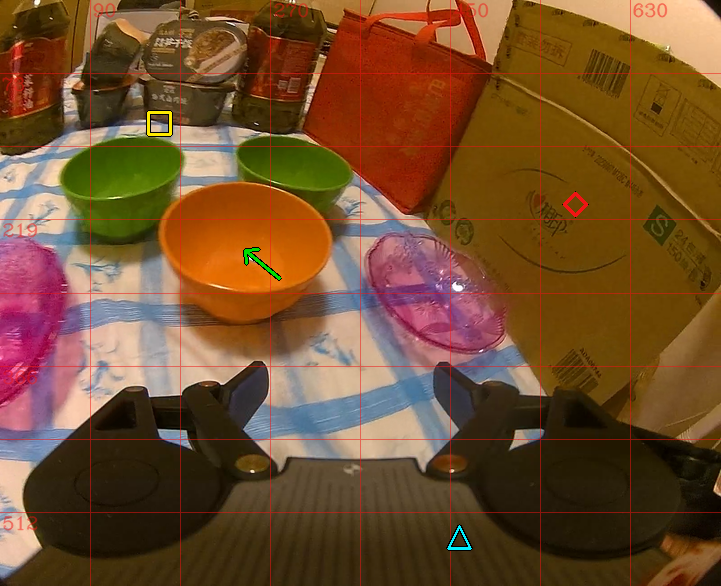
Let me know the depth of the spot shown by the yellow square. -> approx. 20.6 inches
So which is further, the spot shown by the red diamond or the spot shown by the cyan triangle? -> the spot shown by the red diamond
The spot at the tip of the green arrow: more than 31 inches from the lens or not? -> no
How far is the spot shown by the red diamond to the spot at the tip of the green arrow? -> approx. 14.3 inches
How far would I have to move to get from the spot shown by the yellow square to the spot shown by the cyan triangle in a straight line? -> approx. 28.3 inches
